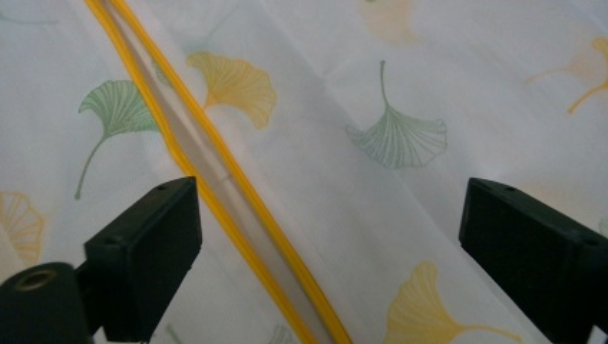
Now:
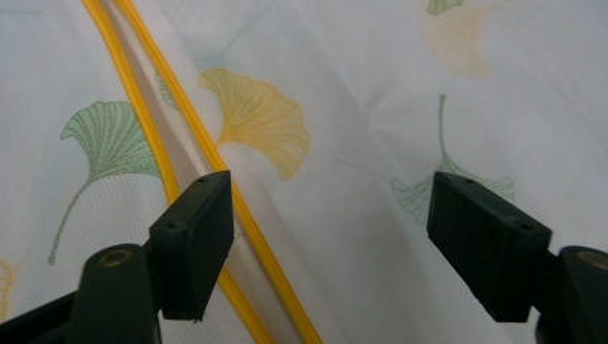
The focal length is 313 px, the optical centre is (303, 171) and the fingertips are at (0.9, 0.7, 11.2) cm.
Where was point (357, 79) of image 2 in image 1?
[313, 54]
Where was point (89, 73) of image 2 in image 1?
[99, 61]
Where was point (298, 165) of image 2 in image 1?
[269, 116]
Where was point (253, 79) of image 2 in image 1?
[229, 58]
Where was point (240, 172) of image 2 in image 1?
[223, 126]
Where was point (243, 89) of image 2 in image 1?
[222, 65]
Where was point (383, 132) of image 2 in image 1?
[337, 92]
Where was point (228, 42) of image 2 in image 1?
[209, 33]
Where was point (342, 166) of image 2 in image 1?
[305, 119]
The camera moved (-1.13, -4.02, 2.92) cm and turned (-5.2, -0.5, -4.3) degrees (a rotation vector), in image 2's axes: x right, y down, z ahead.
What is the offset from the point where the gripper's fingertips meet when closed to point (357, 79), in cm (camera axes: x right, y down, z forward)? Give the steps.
In image 1: (313, 54)
Lens distortion: small
With the camera's turn undone = (313, 54) rotated by (5.2, 0.5, 4.3) degrees = (326, 22)
Parallax in y = 22 - 79 = -57 px
Pixels from centre = 22 - 171 = -149 px
Depth = (focal length · move down - pixels from centre · move ahead) / parallax = (313 · (-4.02) - (-149) · 2.92) / (-57) = (-1258.26 - (-435.08)) / (-57) = -823.18 / (-57) = 14.4 cm
Right of the camera = (x - centre x) · depth / focal length = (357 - 303) · 14.4 / 313 = 2.5 cm
Down from the camera = (y - centre y) · depth / focal length = (79 - 171) · 14.4 / 313 = -4.2 cm
From the fingertips = (right, down, depth) - fingertips = (2.5, -4.2, 14.4) - (0.9, 0.7, 11.2) = (1.6, -4.9, 3.2) cm
Is that point where the fingertips would close? no
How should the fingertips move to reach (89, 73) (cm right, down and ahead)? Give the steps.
In image 1: (99, 61)
Lens distortion: small
With the camera's turn undone = (99, 61) rotated by (5.2, 0.5, 4.3) degrees = (105, 13)
Parallax in y = 13 - 73 = -60 px
Pixels from centre = 13 - 171 = -158 px
Depth = (focal length · move down - pixels from centre · move ahead) / parallax = (313 · (-4.02) - (-158) · 2.92) / (-60) = (-1258.26 - (-461.36)) / (-60) = -796.9 / (-60) = 13.3 cm
Right of the camera = (x - centre x) · depth / focal length = (89 - 303) · 13.3 / 313 = -9.1 cm
Down from the camera = (y - centre y) · depth / focal length = (73 - 171) · 13.3 / 313 = -4.2 cm
From the fingertips = (right, down, depth) - fingertips = (-9.1, -4.2, 13.3) - (0.9, 0.7, 11.2) = (-10.0, -4.9, 2.1) cm
Is that point where the fingertips would close? no
